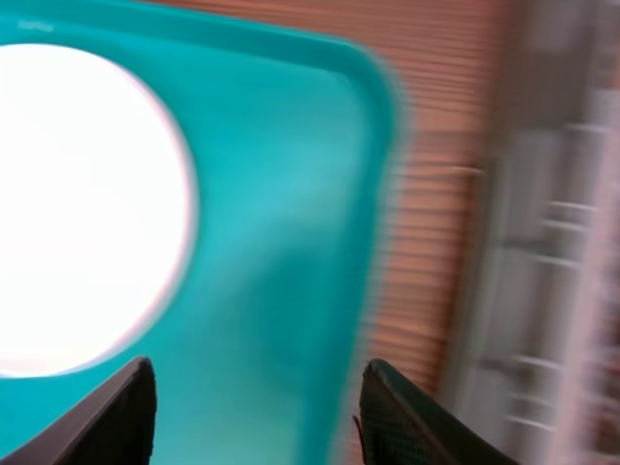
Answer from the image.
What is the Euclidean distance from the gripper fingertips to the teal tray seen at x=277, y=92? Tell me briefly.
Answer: The distance from the fingertips to the teal tray seen at x=277, y=92 is 190 millimetres.
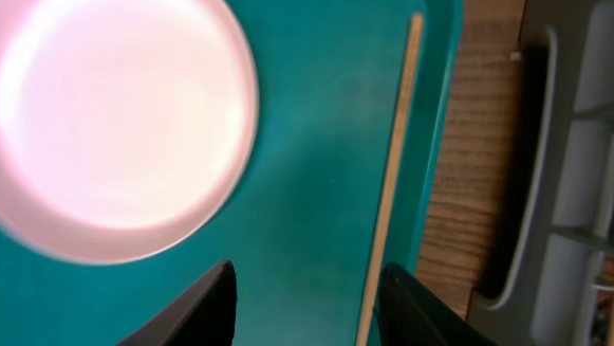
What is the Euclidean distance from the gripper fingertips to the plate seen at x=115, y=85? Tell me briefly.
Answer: The distance from the fingertips to the plate seen at x=115, y=85 is 185 millimetres.
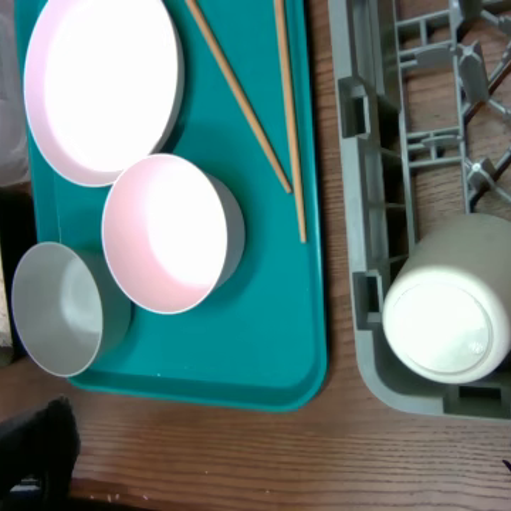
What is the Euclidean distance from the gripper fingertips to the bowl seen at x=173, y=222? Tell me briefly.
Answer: The distance from the fingertips to the bowl seen at x=173, y=222 is 314 millimetres.
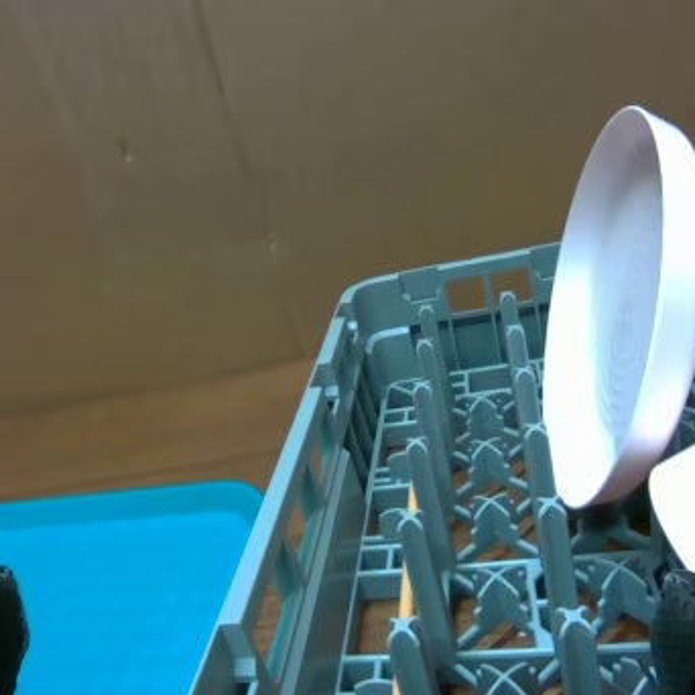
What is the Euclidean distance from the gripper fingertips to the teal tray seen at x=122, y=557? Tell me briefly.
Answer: The distance from the fingertips to the teal tray seen at x=122, y=557 is 370 millimetres.
